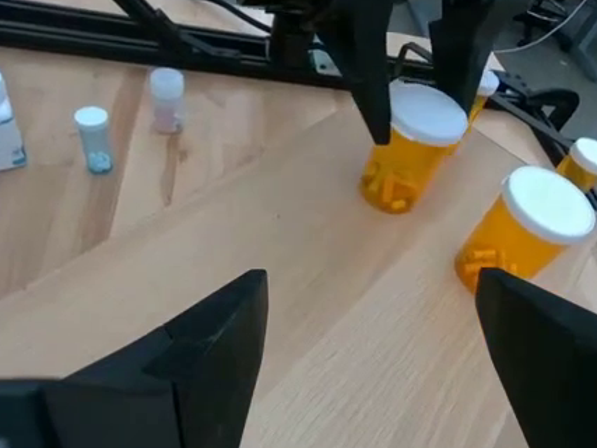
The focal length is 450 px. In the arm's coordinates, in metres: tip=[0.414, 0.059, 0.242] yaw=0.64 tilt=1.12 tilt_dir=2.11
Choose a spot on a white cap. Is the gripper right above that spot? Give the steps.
White cap: at (547, 203)
Where the gripper would land: (300, 425)
Offset right in the picture ≈ 0.104 m
Offset up in the picture ≈ 0.086 m
Picture right, in the arm's axes = (cos(yaw), sin(yaw)) = (cos(0.64), sin(0.64)) = (0.802, 0.597)
Picture up, in the arm's axes = (-sin(yaw), cos(yaw)) = (-0.597, 0.802)
Move = offset right × picture right + offset up × picture up = 0.104 × (0.802, 0.597) + 0.086 × (-0.597, 0.802) = (0.032, 0.131) m
Goal = tip + move = (0.414, 0.059) + (0.032, 0.131) = (0.446, 0.190) m
Length of the move = √(0.032² + 0.131²) = 0.135 m
Lined up (within 0.02 m)? 0.135 ≥ 0.02, so no
